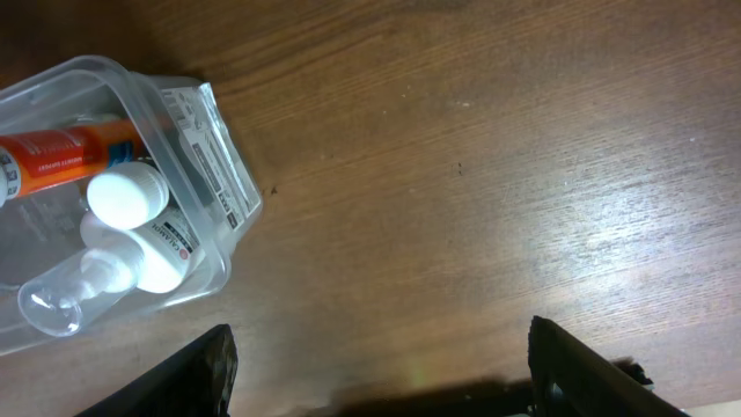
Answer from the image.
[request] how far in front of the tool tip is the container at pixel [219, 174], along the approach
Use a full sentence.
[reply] Moving straight along its axis, the tool tip reaches the level of the container at pixel [219, 174] after 14.9 centimeters.
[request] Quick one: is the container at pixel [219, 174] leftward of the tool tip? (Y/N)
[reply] Y
